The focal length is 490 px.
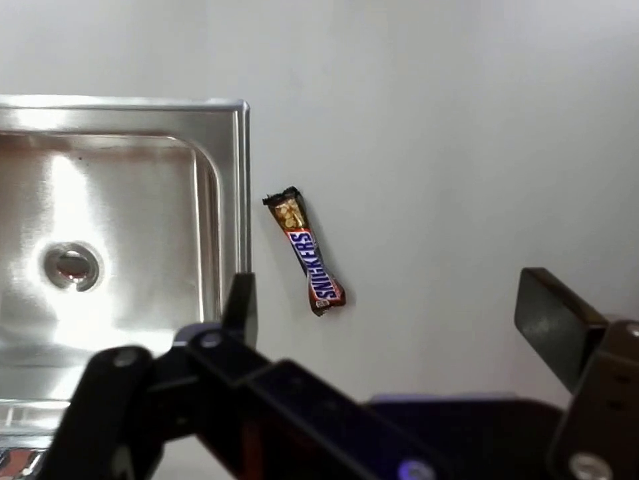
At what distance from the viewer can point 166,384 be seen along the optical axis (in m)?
0.10

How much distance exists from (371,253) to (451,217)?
0.09 metres

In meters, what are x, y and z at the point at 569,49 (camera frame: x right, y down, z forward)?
(0.217, -0.166, 0.433)

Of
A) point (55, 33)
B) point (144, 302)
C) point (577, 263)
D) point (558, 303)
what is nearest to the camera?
point (558, 303)

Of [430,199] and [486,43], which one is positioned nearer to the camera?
[486,43]

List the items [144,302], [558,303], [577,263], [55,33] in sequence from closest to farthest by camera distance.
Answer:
1. [558,303]
2. [55,33]
3. [577,263]
4. [144,302]

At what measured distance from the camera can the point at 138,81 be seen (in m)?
0.43

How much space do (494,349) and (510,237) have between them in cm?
12.5

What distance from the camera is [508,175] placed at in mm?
467

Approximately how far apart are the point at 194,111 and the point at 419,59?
0.21 m

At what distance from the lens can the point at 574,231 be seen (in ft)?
1.60

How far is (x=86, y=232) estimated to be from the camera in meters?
0.59

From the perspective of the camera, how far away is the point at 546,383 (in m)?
0.54

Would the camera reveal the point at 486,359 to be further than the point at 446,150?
Yes

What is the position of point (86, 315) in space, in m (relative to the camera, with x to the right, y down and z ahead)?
(-0.304, 0.098, 0.618)

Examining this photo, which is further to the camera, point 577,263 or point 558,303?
point 577,263

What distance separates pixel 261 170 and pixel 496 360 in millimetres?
320

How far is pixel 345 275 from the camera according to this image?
49.4cm

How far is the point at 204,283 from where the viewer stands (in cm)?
59.4

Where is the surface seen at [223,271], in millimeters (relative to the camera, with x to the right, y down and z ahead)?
(-97, 31, 487)

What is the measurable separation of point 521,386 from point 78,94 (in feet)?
1.77

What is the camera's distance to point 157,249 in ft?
1.94

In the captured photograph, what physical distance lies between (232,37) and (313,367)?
0.34 metres
